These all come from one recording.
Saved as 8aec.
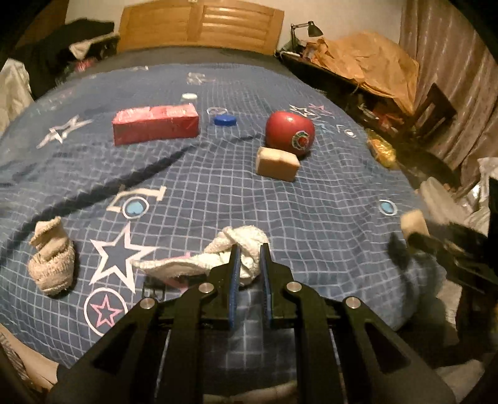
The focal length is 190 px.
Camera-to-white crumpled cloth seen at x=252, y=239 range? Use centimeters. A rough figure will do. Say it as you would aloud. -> thirteen centimetres
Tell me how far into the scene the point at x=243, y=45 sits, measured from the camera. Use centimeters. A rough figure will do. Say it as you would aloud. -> one hundred thirty-one centimetres
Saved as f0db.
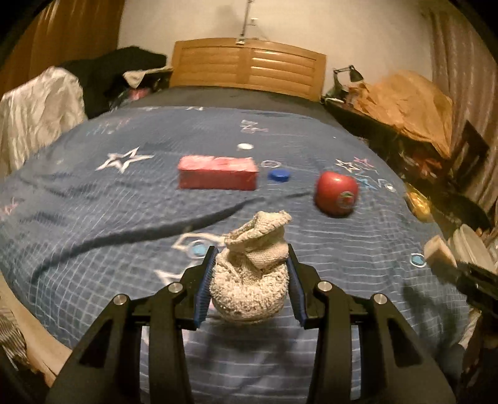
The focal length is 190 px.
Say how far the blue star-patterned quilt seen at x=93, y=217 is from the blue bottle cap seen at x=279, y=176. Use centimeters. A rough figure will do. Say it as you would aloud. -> thirty-four centimetres
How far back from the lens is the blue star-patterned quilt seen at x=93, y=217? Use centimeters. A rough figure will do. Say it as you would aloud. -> twenty-two centimetres
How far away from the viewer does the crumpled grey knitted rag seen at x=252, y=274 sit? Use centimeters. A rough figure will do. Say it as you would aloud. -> ten centimetres
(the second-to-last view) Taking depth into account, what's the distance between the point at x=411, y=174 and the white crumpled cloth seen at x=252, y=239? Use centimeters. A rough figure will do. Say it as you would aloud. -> one hundred forty-seven centimetres
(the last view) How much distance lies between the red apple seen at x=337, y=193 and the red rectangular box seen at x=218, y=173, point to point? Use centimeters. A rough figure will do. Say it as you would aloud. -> twenty centimetres
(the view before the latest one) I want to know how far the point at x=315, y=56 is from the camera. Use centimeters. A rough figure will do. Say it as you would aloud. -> one hundred twenty-three centimetres
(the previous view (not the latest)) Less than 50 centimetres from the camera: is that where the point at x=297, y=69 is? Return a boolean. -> false
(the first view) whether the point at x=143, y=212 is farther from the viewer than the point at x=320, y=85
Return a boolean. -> false
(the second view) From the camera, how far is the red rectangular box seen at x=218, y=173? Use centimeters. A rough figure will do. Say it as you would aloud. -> thirty-one centimetres
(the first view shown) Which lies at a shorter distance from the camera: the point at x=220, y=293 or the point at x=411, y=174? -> the point at x=220, y=293
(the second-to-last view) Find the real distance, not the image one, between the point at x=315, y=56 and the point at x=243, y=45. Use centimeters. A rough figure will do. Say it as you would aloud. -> sixty-six centimetres
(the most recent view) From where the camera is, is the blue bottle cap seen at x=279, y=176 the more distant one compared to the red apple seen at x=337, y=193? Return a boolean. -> true
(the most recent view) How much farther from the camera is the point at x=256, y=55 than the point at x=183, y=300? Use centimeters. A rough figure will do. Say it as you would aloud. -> one hundred thirty-six centimetres
